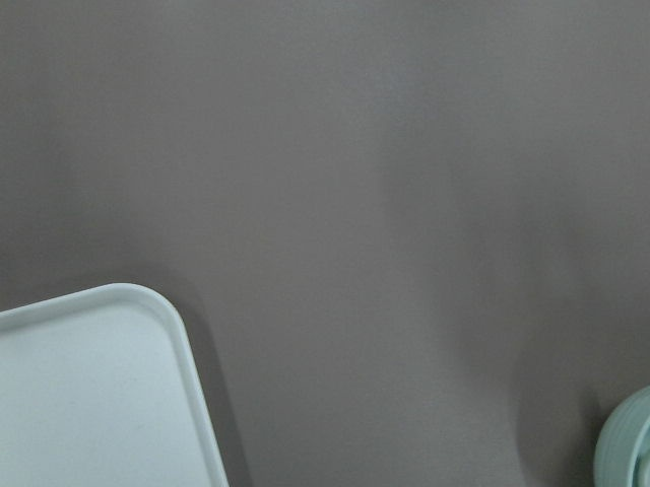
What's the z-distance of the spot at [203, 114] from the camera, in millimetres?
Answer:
About 288 mm
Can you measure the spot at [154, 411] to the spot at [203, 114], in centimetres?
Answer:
About 18 cm
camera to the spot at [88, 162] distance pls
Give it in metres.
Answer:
About 0.27 m
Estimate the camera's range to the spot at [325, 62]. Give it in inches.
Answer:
About 12 in
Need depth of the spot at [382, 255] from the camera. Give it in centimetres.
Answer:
About 31 cm
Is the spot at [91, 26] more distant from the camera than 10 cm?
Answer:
Yep
